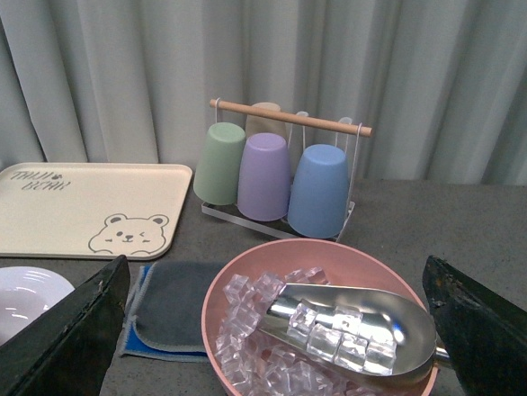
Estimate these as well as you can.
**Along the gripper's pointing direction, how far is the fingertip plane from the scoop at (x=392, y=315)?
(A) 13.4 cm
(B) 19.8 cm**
(A)

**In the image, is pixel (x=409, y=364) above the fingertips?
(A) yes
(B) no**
(B)

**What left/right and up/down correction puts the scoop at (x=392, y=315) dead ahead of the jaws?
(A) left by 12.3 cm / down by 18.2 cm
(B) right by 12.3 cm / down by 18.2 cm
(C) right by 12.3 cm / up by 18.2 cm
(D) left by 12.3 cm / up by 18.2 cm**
(B)

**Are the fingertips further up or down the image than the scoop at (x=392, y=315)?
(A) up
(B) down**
(A)

